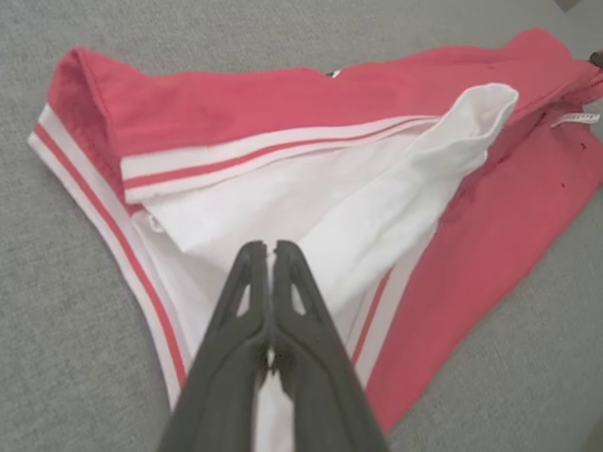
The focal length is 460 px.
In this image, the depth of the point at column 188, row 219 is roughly 16 centimetres.
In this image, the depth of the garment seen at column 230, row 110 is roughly 20 centimetres.
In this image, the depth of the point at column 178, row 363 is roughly 16 centimetres.
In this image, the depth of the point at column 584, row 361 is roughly 32 centimetres.
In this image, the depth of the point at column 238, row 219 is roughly 17 centimetres.
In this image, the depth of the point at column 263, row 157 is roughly 19 centimetres.
